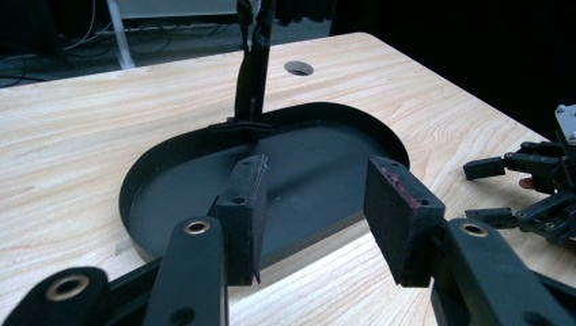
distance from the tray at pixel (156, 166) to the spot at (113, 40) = 185.8 cm
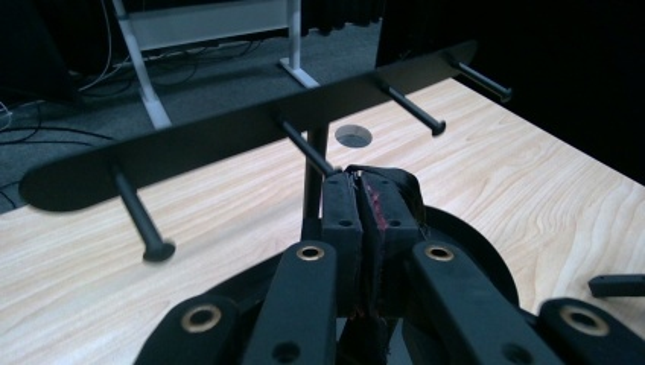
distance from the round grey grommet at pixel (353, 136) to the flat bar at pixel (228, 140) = 31.9 cm
